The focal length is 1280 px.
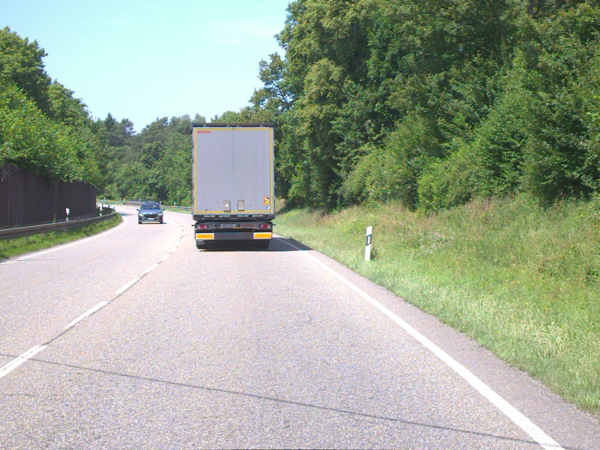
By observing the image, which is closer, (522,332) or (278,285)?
(522,332)

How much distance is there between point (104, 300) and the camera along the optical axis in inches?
779

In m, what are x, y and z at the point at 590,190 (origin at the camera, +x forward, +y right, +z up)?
(31.27, 7.06, 0.82)

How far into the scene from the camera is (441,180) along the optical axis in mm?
47337

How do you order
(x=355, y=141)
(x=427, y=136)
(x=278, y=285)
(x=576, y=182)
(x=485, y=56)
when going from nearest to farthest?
(x=278, y=285)
(x=576, y=182)
(x=485, y=56)
(x=427, y=136)
(x=355, y=141)

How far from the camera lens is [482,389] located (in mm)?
10605

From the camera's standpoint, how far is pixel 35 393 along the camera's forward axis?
1028 centimetres

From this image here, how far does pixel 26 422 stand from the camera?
29.7 feet

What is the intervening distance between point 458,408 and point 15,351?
5355mm

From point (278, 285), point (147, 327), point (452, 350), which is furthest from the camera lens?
point (278, 285)

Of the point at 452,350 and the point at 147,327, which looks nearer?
the point at 452,350

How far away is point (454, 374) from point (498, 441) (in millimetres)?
3298

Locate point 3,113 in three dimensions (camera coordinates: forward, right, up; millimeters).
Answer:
(50659, -11706, 4369)

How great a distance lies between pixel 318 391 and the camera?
34.7ft

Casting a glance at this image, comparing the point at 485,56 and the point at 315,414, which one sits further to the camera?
the point at 485,56

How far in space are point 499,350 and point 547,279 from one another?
34.9ft

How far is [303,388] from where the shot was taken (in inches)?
415

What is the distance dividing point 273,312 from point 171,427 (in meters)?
9.00

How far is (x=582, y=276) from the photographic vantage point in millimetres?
23136

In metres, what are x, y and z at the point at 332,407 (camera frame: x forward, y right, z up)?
(9.75, 0.25, -1.37)

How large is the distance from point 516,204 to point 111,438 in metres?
30.1

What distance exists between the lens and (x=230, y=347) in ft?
45.2

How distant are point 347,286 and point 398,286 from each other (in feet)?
4.91
